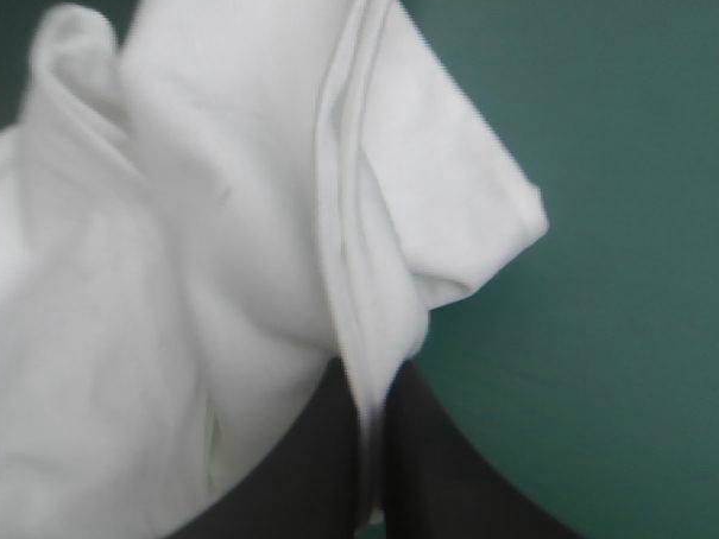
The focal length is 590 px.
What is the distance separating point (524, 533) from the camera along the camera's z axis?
65 millimetres

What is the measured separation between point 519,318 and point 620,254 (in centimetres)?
3.7

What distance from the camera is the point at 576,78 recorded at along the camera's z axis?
17.2cm

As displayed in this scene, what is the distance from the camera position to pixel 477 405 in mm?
197

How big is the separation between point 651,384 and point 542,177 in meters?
0.08

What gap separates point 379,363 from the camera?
11.3 cm

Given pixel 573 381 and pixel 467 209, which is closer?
pixel 467 209

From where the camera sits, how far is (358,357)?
11.3cm

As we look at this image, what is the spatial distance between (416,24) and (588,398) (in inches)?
5.13

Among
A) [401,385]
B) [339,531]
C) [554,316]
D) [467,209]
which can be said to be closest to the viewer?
[339,531]

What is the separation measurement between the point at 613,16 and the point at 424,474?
0.15m

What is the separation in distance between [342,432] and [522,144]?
0.12 metres

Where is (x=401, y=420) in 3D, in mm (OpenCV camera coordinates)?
(7, 24, 94)

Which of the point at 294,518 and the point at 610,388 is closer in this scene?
the point at 294,518

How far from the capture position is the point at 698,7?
0.17m

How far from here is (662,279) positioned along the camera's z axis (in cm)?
18.4

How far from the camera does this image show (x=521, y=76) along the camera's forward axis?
173mm

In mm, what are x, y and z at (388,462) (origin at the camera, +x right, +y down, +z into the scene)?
(5, 32, 98)

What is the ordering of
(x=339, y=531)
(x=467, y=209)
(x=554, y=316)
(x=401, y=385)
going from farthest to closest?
(x=554, y=316), (x=467, y=209), (x=401, y=385), (x=339, y=531)

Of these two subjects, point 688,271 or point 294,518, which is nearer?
point 294,518

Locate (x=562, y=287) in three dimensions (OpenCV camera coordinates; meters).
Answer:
(0.065, 0.006, 0.187)

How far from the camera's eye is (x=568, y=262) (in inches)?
7.28

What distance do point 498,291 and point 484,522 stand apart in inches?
4.98
